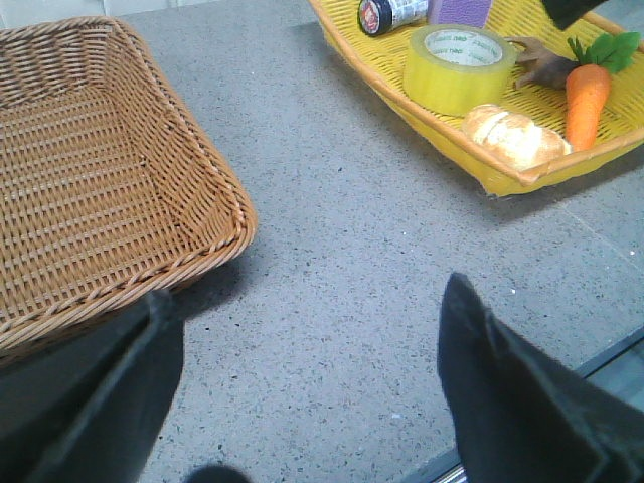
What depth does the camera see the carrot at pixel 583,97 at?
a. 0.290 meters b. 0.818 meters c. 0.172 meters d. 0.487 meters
d
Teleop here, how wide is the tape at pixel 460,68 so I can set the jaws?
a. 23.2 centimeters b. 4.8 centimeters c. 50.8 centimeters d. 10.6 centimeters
d
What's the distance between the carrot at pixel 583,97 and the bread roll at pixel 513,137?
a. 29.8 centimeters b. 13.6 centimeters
b
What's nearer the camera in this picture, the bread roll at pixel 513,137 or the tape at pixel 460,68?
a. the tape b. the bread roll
b
